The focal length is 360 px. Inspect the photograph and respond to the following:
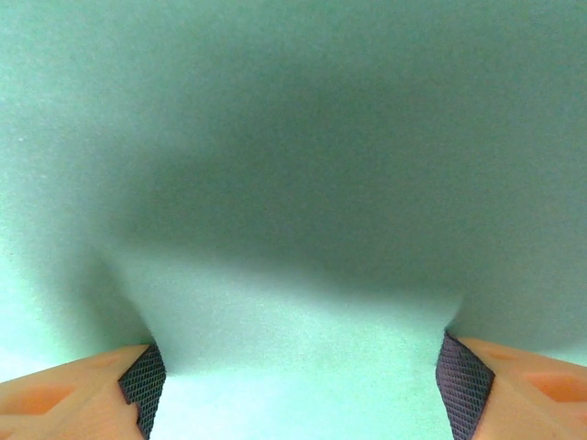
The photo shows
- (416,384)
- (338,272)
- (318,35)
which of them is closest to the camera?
(318,35)

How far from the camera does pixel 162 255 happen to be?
0.07m

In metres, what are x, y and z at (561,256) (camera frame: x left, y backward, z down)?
(-0.058, -0.077, 0.008)

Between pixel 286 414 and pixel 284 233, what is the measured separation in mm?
65

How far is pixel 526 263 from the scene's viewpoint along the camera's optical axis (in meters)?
0.08

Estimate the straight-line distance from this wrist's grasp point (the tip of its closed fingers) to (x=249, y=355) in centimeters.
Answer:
1.3

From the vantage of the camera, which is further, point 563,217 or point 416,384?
point 416,384

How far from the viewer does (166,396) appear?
100 mm

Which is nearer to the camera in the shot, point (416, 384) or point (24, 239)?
point (24, 239)

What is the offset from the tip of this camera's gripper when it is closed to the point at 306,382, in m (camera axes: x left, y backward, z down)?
(-0.002, -0.005, 0.009)

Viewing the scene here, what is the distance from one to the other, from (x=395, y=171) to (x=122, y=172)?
5.0cm

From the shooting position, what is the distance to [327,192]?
0.222 ft

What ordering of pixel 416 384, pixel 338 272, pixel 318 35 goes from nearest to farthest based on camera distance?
pixel 318 35 < pixel 338 272 < pixel 416 384

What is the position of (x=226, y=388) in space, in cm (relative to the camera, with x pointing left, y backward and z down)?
(1.9, -9.9, 4.7)

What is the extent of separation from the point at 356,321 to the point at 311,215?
0.105 feet

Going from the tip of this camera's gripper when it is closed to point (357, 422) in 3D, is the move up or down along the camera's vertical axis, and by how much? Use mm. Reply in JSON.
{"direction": "down", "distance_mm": 27}

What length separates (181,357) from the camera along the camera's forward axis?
0.301 ft

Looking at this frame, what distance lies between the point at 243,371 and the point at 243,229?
45 millimetres

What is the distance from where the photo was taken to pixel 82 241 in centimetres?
7.2

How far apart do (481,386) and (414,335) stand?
0.063 feet

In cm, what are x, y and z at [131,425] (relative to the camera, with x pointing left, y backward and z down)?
(3.6, -7.7, 4.5)

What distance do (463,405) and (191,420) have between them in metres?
0.08

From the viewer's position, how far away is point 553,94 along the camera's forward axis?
5.9cm

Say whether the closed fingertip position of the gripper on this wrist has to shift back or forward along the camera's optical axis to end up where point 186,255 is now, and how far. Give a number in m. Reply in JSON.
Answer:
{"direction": "back", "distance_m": 0.019}

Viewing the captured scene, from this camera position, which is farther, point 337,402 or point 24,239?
point 337,402

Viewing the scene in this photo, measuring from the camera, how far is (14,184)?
2.56 inches

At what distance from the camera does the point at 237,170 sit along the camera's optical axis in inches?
2.54
